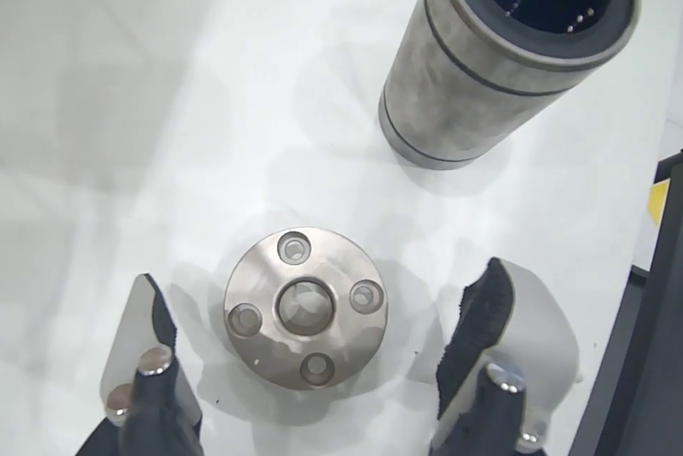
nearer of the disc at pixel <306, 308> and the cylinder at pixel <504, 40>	The cylinder.
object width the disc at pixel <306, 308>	0.056 m.
